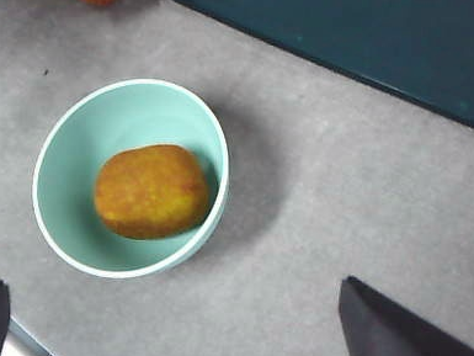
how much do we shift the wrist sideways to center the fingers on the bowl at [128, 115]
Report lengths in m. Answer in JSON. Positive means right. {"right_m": -0.031}
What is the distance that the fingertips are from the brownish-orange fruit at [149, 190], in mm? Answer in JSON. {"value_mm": 202}
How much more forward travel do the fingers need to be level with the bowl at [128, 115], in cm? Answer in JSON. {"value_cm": 24.9}
